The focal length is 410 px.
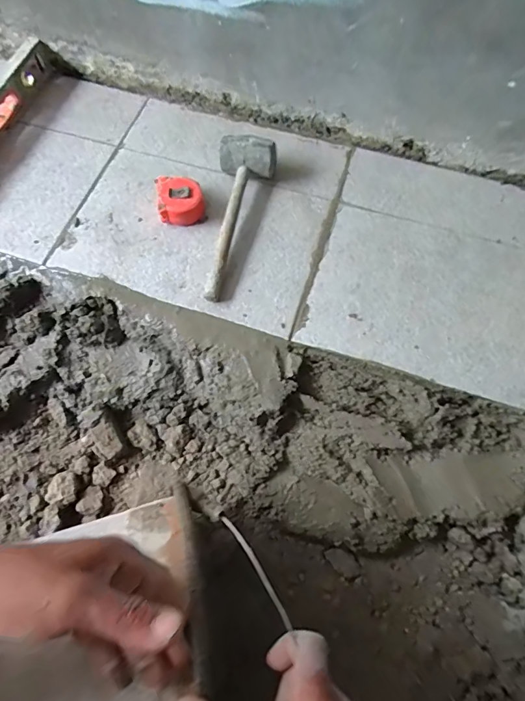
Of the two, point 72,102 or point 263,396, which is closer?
point 263,396

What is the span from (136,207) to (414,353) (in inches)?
20.06

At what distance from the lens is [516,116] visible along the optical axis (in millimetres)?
625

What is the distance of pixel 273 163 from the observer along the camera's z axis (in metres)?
0.690

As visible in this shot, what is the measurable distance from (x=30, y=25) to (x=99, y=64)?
0.507ft

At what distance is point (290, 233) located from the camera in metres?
0.677

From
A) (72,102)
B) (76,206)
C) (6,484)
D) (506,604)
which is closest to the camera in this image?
(506,604)

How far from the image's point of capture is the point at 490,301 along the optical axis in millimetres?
629

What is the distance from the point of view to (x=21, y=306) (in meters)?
0.670

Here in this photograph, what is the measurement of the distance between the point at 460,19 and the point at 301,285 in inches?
15.93

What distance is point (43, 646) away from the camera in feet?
1.046

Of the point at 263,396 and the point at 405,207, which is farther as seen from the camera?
the point at 405,207

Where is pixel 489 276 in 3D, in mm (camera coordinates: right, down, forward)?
(356, -116, 647)

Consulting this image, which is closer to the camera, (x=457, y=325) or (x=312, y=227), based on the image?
(x=457, y=325)

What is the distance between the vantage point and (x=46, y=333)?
651mm

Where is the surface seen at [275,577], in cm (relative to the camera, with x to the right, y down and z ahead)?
(1.8, 30.3, 55.0)

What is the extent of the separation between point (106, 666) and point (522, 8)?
820 millimetres

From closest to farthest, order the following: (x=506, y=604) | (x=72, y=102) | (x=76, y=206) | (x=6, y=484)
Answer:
(x=506, y=604) < (x=6, y=484) < (x=76, y=206) < (x=72, y=102)

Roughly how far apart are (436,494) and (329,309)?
11.70 inches

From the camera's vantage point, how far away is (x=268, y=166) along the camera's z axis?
0.675m

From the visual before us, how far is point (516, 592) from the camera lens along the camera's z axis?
0.512 meters

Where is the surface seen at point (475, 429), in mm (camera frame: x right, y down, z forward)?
(301, 112, 584)

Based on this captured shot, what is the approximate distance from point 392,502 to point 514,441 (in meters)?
0.200
